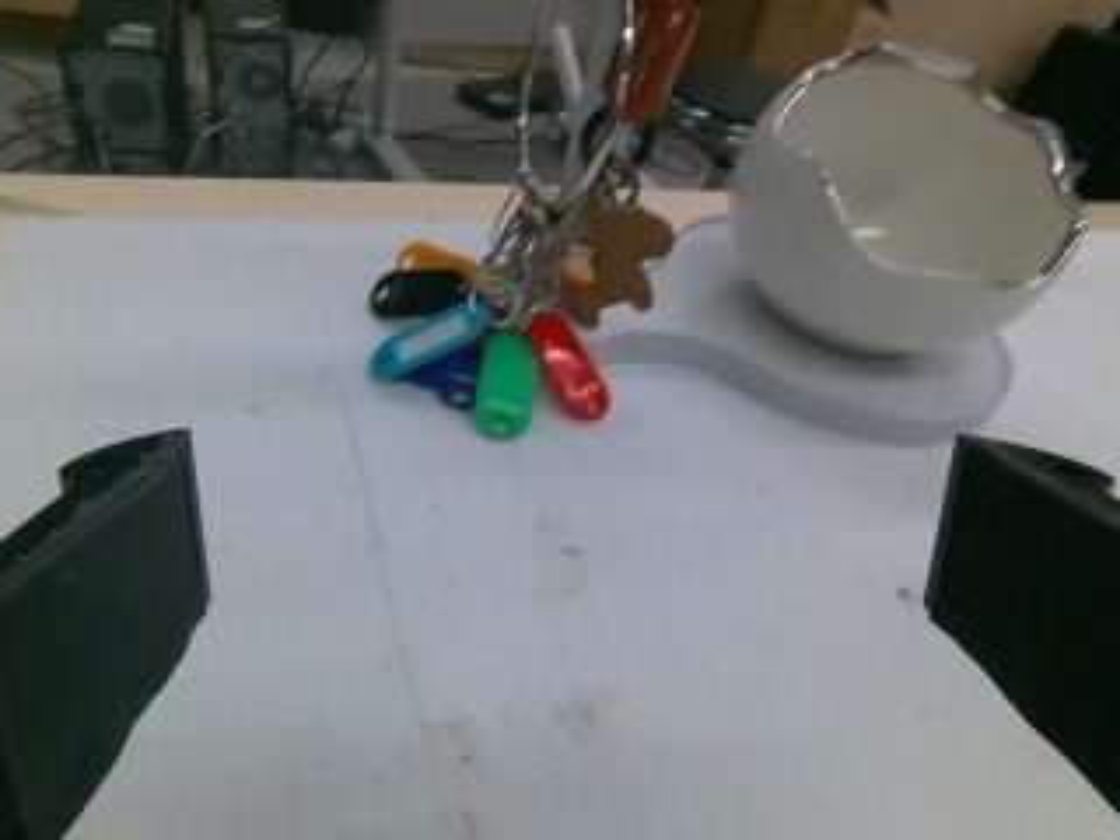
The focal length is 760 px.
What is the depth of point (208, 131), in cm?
143.7
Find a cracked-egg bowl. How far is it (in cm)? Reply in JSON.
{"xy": [904, 218], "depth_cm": 37.3}
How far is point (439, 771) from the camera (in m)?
0.190
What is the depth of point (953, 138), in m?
0.343
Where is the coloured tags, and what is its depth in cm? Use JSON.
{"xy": [491, 358], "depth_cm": 28.9}
